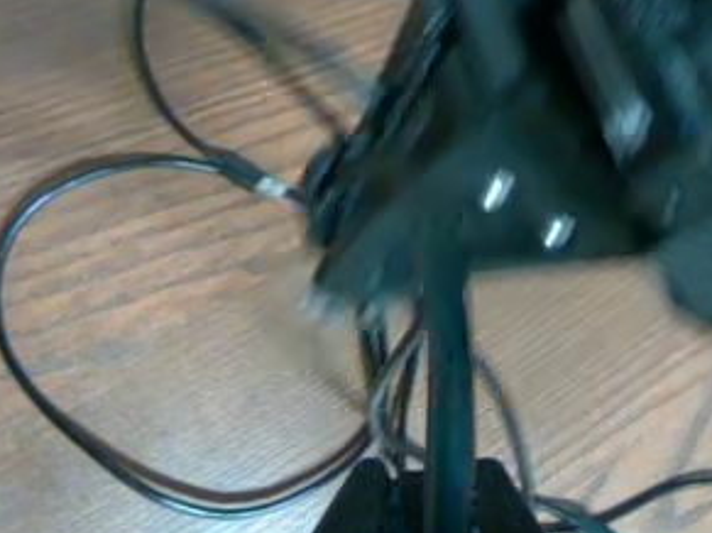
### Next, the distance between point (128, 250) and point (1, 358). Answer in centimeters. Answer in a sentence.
Going straight from point (128, 250) to point (1, 358) covers 7 cm.

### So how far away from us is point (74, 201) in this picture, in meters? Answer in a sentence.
The distance between the lens and point (74, 201) is 0.37 m.

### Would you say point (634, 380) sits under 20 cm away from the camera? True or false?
False

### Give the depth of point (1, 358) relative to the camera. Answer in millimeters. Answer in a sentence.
The depth of point (1, 358) is 353 mm.

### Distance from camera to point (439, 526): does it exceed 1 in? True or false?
True

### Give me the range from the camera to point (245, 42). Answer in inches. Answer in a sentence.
The z-distance from the camera to point (245, 42) is 16 in.

